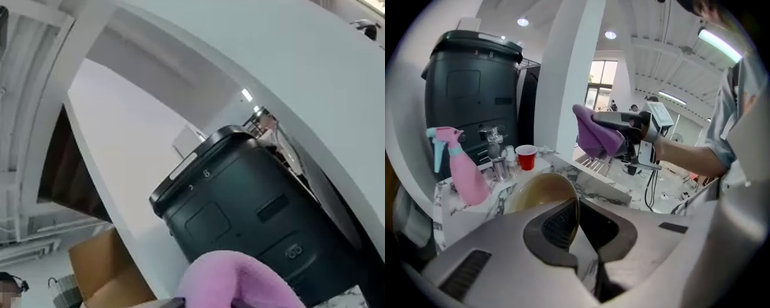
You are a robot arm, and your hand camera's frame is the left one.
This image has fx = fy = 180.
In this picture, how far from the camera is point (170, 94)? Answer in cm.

~453.8 centimeters

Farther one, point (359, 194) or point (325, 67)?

point (325, 67)

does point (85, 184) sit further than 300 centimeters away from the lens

no

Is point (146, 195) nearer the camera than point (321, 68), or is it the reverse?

point (321, 68)

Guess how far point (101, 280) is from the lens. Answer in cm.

~67.5 centimeters

